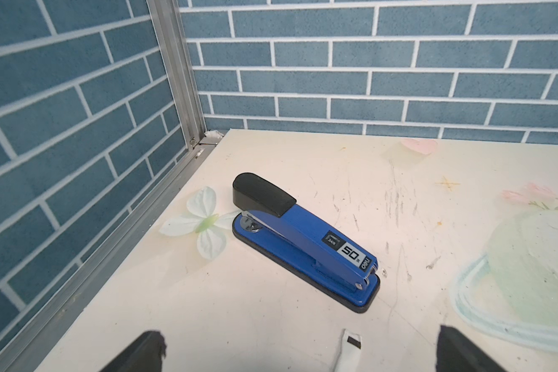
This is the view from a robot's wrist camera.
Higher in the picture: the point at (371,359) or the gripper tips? the gripper tips
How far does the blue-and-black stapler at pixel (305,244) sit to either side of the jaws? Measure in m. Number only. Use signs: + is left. -0.006
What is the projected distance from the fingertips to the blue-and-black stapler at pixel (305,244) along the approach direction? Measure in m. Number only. 0.121
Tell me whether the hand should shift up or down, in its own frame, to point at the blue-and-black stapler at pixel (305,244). down
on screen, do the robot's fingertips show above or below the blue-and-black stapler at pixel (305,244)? below
